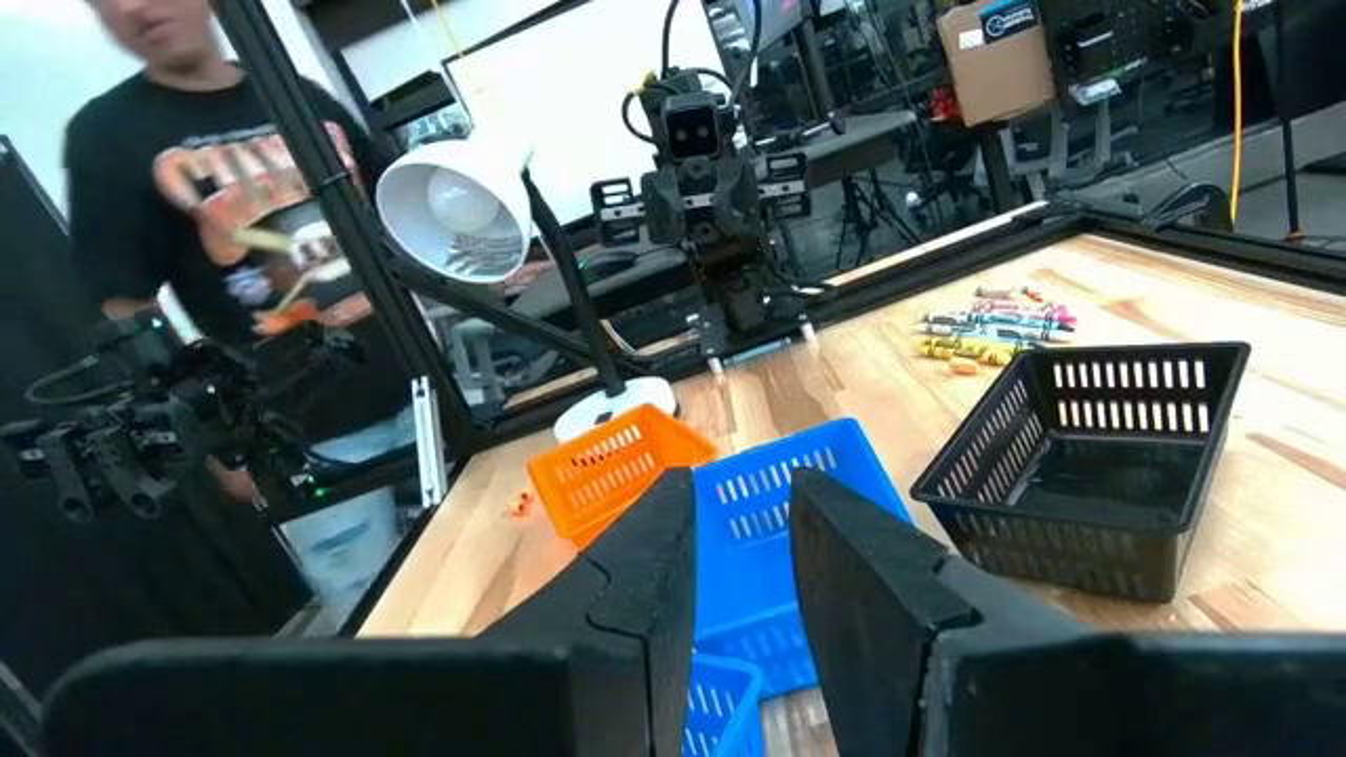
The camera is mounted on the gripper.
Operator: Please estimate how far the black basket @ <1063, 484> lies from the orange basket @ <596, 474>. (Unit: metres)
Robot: About 0.338 metres
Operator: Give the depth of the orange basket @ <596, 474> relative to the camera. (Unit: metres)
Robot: About 0.559 metres
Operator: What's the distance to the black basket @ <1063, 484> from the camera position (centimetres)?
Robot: About 37.2 centimetres
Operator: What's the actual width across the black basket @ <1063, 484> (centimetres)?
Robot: About 11.7 centimetres
